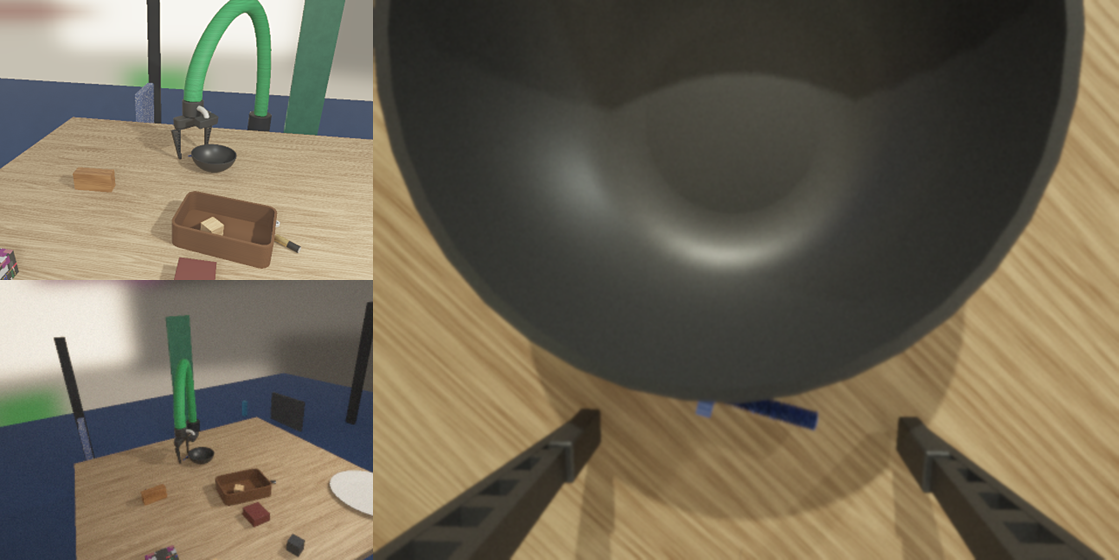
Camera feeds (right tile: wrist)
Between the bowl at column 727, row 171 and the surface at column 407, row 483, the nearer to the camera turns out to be the bowl at column 727, row 171.
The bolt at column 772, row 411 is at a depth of 12 cm.
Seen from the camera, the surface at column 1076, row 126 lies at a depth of 11 cm.
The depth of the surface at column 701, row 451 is 13 cm.
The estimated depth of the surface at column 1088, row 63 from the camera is 11 cm.
